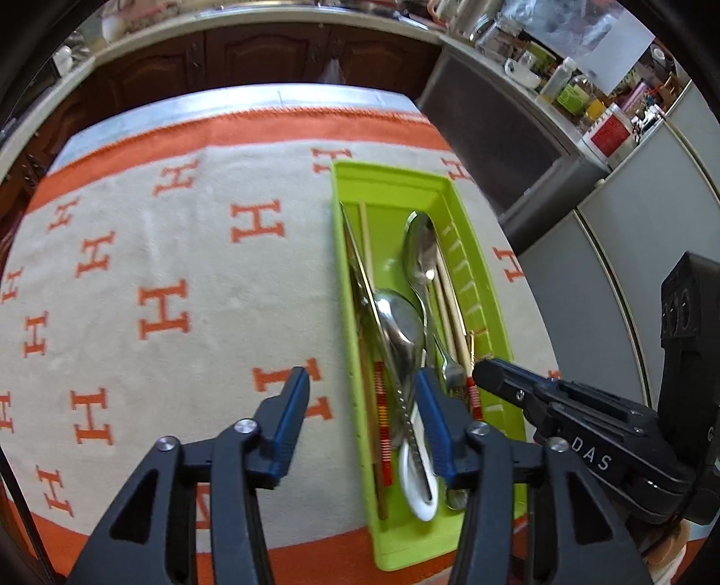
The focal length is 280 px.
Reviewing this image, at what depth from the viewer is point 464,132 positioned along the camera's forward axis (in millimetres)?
665

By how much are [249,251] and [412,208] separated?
16.5 centimetres

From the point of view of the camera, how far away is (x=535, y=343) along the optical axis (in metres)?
0.248

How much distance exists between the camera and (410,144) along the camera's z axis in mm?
330

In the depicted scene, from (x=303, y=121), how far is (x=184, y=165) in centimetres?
16.3

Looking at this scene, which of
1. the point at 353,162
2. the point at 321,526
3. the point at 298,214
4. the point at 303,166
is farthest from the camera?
the point at 303,166

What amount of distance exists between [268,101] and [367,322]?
1.214 feet

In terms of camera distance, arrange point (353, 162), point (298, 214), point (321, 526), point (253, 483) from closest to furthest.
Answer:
point (253, 483) → point (321, 526) → point (353, 162) → point (298, 214)

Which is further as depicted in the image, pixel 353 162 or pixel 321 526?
pixel 353 162

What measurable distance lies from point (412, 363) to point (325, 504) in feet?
0.379

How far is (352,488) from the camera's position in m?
0.160

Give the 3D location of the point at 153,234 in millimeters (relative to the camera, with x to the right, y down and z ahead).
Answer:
(-186, -65, 195)

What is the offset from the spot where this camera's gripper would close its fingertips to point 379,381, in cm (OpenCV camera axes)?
(1.5, 1.9, 5.8)

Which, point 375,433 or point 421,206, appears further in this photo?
point 421,206

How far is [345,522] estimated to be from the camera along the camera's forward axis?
148 mm

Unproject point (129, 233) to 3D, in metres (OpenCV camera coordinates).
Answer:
(-0.216, -0.068, 0.189)

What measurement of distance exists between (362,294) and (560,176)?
0.580 meters

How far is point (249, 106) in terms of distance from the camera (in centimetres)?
29.9

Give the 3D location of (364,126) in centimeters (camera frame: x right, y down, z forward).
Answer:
(0.8, -24.7, 32.4)

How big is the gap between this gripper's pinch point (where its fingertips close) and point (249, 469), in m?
0.074

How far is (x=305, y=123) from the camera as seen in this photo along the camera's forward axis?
0.980 ft

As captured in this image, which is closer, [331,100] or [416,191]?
[416,191]

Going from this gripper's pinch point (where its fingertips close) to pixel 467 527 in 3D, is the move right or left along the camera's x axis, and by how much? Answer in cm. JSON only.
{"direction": "right", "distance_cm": 2.6}

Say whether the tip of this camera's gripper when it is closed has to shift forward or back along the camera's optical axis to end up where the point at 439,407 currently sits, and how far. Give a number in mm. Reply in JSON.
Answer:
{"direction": "back", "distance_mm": 40}

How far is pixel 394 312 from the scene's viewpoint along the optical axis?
0.195 metres

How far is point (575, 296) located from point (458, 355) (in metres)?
0.495

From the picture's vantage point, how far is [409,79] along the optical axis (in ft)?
2.401
